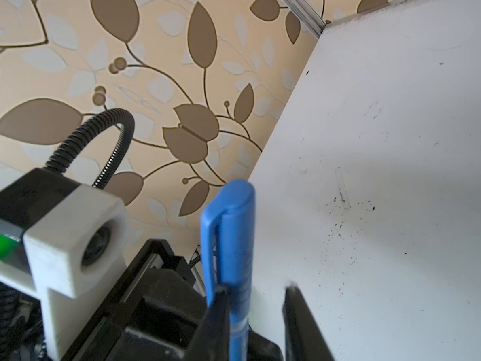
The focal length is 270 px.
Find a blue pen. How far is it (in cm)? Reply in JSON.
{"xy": [229, 212], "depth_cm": 7.8}
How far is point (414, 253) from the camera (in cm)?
35.0
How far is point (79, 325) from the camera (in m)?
0.141
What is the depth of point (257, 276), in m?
0.552
